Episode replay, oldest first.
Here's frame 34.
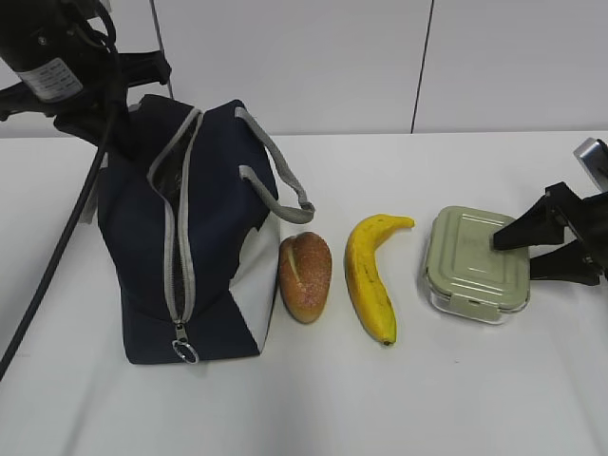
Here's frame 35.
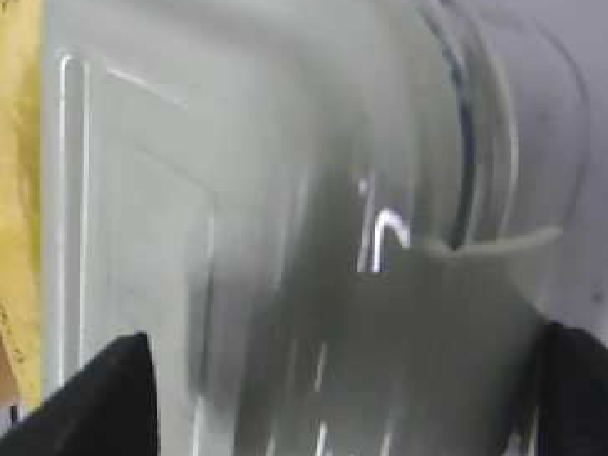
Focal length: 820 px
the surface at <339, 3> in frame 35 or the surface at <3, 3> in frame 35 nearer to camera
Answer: The surface at <339, 3> in frame 35.
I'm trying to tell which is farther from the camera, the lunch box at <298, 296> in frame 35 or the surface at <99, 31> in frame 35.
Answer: The surface at <99, 31> in frame 35.
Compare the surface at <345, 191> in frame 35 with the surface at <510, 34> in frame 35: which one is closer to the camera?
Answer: The surface at <345, 191> in frame 35.
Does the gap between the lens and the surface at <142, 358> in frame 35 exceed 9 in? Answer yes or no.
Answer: No.
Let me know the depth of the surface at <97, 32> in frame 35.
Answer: Approx. 5.3 in.
